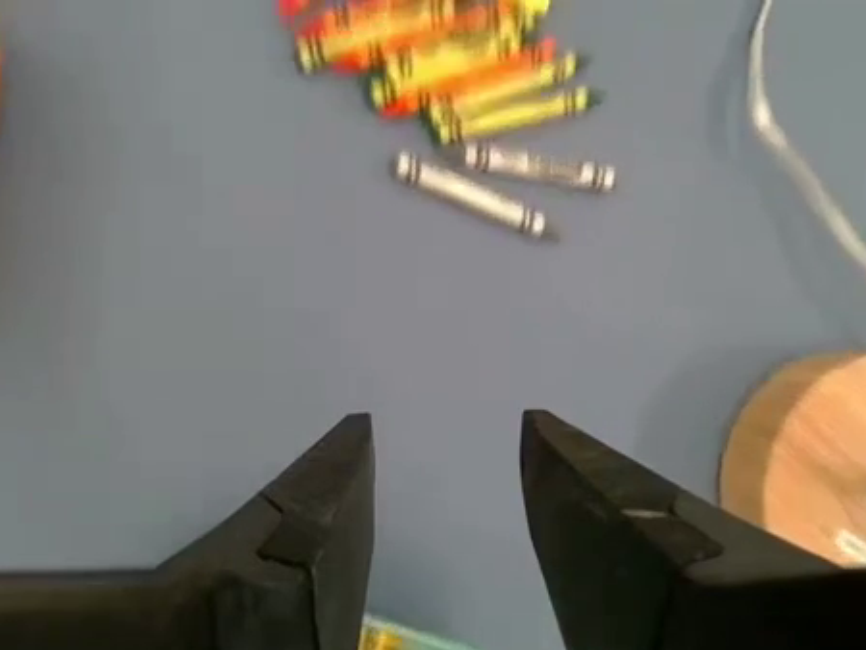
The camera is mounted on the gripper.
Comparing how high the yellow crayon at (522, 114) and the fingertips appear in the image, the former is higher.
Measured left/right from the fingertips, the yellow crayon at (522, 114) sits 5.4 cm right.
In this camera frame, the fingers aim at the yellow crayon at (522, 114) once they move up.
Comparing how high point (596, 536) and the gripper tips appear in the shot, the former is lower.
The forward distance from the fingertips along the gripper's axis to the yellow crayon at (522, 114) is 22.5 cm.
